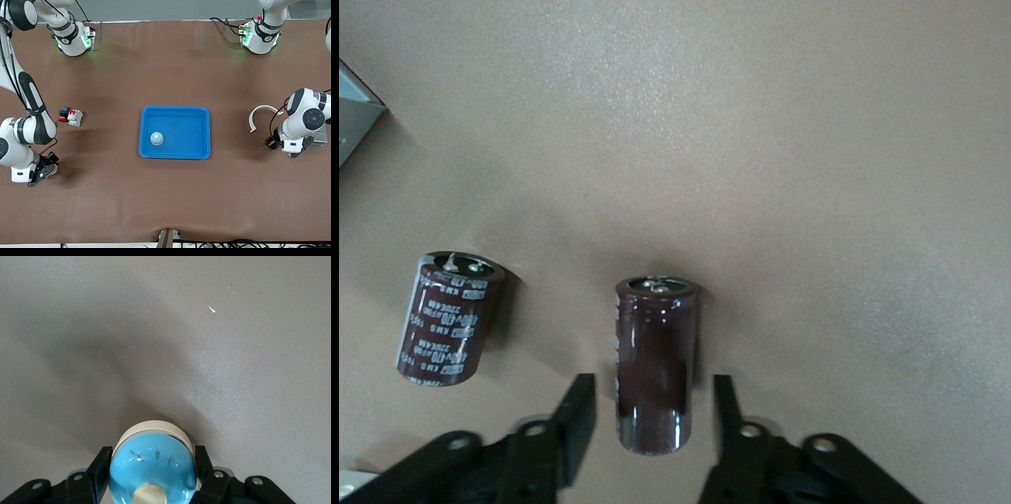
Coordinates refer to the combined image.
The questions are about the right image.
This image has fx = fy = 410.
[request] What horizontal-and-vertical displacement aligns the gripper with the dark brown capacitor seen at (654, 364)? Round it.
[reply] 0 centimeters to the right, 3 centimeters up
